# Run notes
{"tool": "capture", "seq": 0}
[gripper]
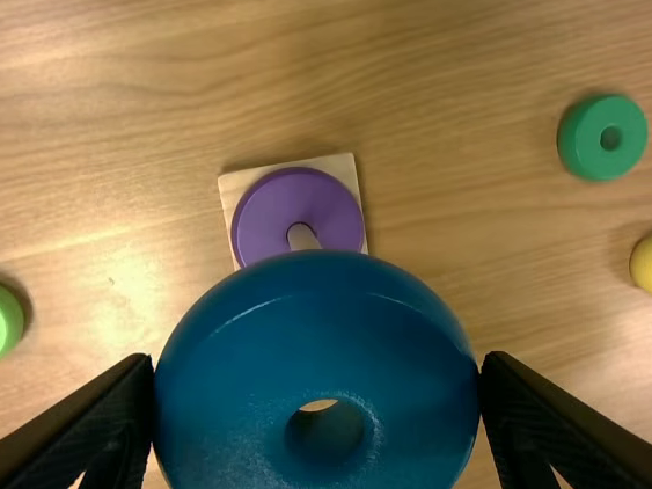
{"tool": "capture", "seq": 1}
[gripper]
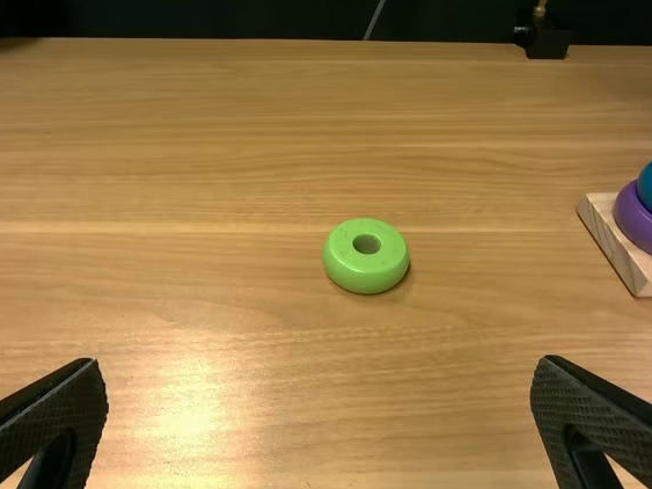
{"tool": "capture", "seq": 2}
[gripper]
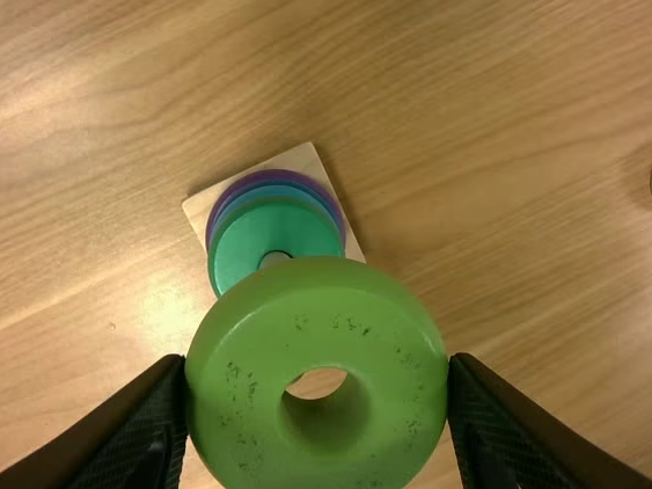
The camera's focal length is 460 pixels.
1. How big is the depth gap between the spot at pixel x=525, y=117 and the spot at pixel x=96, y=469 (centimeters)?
Roughly 23.5 cm.
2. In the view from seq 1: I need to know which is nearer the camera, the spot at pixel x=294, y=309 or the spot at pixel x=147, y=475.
The spot at pixel x=147, y=475.
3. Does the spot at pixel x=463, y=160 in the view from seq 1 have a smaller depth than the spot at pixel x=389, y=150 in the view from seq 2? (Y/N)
N.
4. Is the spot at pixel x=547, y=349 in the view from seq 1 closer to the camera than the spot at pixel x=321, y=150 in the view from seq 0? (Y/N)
Y.
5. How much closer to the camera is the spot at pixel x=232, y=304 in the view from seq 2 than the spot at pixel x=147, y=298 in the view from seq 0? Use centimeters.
20.7 cm.
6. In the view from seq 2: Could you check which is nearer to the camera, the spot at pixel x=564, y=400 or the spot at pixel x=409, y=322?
The spot at pixel x=409, y=322.
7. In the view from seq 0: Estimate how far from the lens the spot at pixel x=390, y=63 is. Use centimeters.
Roughly 28.5 cm.
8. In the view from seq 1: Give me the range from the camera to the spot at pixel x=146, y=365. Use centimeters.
Roughly 23.4 cm.
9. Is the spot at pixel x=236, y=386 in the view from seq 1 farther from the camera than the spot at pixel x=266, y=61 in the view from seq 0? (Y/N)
N.
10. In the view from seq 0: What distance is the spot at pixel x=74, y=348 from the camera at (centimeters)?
Roughly 29.1 cm.
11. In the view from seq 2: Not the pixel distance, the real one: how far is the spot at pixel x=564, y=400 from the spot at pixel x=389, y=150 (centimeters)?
Roughly 22.6 cm.
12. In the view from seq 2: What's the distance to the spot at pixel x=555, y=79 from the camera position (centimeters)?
Roughly 29.1 cm.
